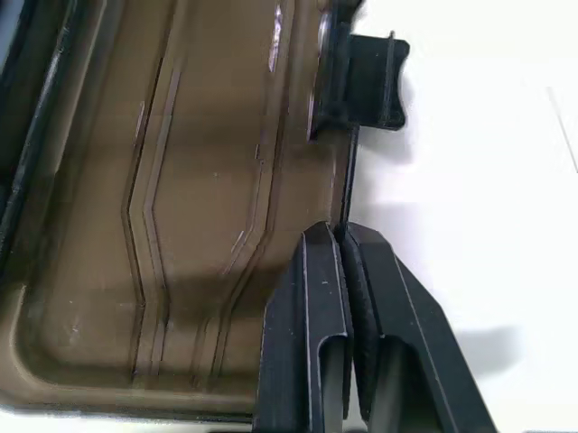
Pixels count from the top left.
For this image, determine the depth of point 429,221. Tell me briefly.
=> Somewhere near 136 mm.
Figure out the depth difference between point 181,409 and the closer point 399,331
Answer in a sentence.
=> Point 181,409 is 29 mm farther back.
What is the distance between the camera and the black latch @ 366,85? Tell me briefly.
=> 106 mm.
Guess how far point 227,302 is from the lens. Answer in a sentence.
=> It's 97 mm away.
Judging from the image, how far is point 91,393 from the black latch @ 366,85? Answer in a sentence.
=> I'd say 112 mm.
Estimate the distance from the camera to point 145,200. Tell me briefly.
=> 103 mm or so.
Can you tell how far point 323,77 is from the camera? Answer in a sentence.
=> Point 323,77 sits about 107 mm away.
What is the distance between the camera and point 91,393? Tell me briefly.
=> 88 mm, roughly.
